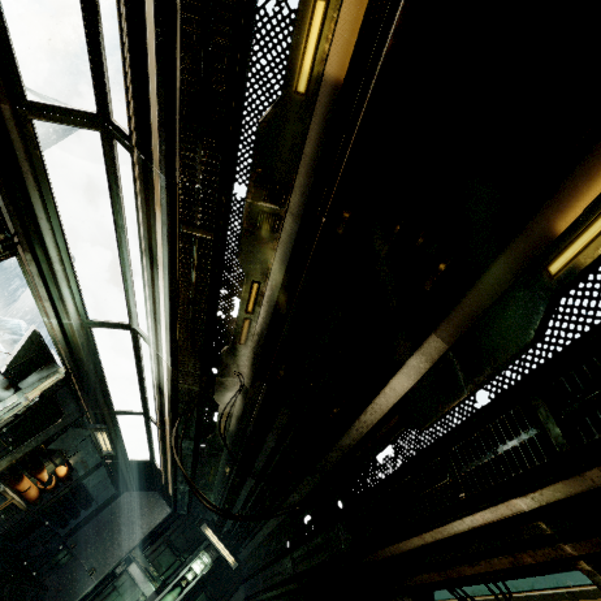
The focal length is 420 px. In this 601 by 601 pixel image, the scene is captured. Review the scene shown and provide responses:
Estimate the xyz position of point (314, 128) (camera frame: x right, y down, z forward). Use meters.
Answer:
(0.11, -1.32, 3.08)

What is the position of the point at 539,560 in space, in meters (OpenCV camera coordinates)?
(1.61, 1.73, 2.82)

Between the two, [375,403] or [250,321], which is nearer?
[375,403]

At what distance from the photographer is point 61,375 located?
25.2 feet

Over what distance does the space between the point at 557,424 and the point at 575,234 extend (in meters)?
1.08

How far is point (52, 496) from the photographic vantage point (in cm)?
1130

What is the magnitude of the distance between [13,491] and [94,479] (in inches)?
108

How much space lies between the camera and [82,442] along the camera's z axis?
34.0ft

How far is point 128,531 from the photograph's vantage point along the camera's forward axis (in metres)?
14.4

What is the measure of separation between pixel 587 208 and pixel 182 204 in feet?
10.5

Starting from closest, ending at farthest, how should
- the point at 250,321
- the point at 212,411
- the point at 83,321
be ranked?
the point at 250,321, the point at 83,321, the point at 212,411

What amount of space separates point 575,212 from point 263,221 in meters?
2.58

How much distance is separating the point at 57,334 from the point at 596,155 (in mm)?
7354

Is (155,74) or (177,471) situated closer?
(155,74)

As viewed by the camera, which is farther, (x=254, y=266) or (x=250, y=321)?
(x=250, y=321)

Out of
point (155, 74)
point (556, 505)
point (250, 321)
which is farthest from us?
point (250, 321)

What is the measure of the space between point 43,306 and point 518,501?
20.8 ft

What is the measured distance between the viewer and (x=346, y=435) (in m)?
5.17

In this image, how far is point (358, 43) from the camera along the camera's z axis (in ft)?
8.32

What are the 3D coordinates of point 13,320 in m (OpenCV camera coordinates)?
(-15.27, 0.98, 23.33)

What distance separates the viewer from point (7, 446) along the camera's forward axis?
26.8 ft

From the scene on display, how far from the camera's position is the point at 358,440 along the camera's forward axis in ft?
16.5

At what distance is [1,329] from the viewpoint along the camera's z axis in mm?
22464
